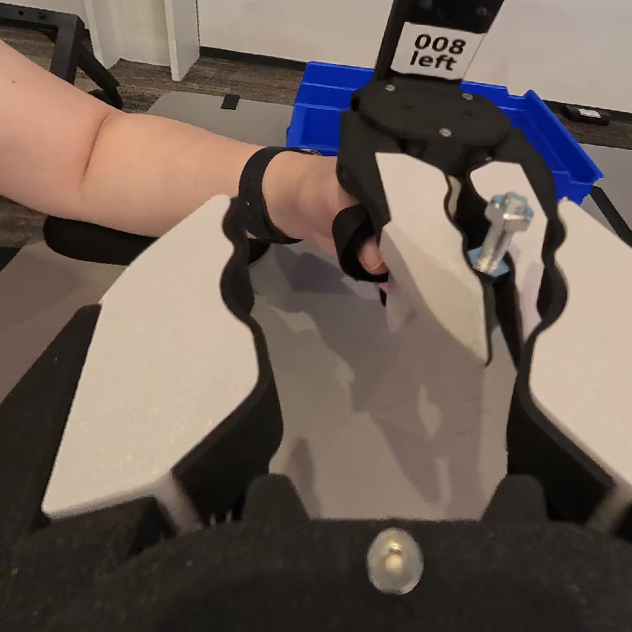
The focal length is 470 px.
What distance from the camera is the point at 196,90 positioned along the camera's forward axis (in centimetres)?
236.4

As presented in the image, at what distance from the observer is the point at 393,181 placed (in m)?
0.170

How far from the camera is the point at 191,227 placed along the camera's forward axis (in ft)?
0.367

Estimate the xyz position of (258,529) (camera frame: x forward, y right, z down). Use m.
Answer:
(0.058, -0.005, 0.022)

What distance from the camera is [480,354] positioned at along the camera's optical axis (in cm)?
13.7

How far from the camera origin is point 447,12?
17.6 cm

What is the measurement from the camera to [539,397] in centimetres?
6.9

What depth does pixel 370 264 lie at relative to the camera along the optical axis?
0.185m

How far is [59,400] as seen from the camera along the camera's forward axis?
0.080 m

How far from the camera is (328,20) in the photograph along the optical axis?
7.996 ft
